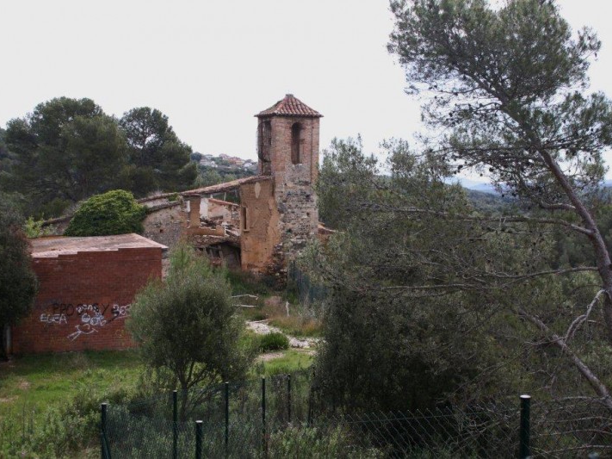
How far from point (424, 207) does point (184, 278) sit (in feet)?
15.6

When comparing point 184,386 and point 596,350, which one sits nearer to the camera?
point 596,350

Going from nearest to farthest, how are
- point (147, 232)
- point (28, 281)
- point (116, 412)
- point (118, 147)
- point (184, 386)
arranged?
1. point (116, 412)
2. point (184, 386)
3. point (28, 281)
4. point (147, 232)
5. point (118, 147)

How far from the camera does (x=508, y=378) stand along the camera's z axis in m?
8.83

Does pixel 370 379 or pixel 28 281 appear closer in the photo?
pixel 370 379

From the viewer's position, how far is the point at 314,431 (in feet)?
25.9

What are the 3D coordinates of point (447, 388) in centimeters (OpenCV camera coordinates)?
(193, 218, 964)

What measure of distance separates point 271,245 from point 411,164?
1637 cm

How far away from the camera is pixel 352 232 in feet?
32.9

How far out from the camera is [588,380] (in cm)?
843

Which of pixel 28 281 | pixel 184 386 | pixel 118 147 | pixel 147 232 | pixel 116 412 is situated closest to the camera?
pixel 116 412

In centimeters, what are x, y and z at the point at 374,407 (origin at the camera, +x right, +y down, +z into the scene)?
(95, 248, 980)

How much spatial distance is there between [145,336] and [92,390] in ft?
5.04

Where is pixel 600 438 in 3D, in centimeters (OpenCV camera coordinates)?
(353, 251, 842)

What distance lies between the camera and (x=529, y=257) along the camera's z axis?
362 inches

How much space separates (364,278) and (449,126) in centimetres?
234

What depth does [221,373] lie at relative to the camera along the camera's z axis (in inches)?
461

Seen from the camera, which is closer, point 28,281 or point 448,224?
point 448,224

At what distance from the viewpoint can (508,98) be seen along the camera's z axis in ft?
28.8

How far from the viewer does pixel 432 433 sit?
30.6 ft

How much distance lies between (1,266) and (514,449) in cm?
1045

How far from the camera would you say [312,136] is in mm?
25280

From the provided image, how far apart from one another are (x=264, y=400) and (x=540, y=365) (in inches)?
140
